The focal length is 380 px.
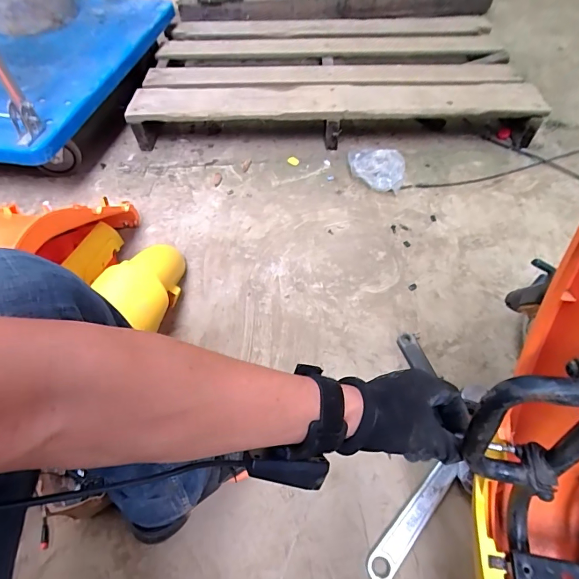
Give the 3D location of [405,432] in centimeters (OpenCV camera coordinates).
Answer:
(9.4, 11.6, 30.4)

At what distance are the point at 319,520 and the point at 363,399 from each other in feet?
1.22

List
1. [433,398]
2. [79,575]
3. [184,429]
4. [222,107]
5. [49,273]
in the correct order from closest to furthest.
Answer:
[184,429]
[49,273]
[433,398]
[79,575]
[222,107]

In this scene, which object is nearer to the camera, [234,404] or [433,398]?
[234,404]

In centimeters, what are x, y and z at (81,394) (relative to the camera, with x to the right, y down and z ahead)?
(-11.2, 5.6, 20.2)

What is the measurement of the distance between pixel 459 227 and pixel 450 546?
655mm

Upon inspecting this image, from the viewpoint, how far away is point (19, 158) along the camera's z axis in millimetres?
842

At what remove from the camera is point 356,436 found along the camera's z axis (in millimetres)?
299

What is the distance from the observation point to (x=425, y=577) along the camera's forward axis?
52.7 cm

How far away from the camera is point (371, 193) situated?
0.97 m

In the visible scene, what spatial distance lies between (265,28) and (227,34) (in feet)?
0.44

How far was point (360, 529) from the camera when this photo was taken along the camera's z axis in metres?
0.56

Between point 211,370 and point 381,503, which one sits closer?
point 211,370

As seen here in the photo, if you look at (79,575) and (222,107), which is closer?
(79,575)

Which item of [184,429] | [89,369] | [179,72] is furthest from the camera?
[179,72]

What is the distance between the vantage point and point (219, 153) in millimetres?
1069

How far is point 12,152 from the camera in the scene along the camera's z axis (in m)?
0.83

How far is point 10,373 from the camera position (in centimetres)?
18.0

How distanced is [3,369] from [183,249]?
710mm

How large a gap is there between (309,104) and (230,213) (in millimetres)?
361

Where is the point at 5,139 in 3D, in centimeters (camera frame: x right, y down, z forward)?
(-63.1, -33.4, 83.4)

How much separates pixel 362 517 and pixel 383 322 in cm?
35.2

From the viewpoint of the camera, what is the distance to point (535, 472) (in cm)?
32.6
